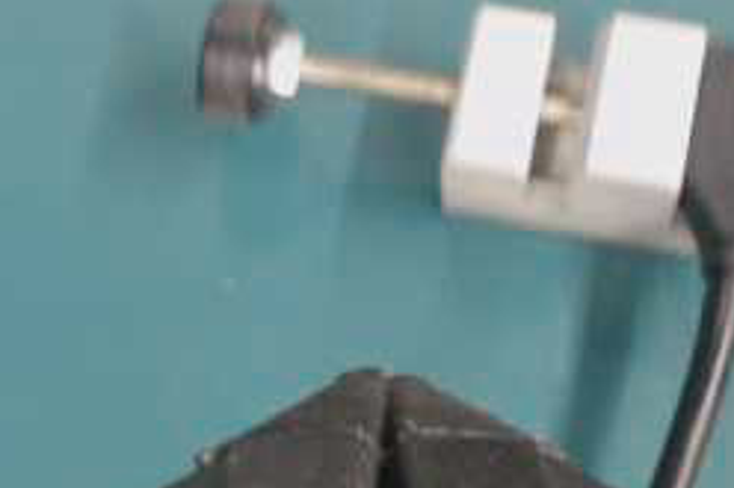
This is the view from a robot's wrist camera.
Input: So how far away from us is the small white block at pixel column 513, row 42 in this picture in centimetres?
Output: 26.7 centimetres
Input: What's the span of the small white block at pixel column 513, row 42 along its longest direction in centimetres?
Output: 2.9 centimetres
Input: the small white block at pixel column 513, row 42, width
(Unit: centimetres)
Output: 1.2 centimetres
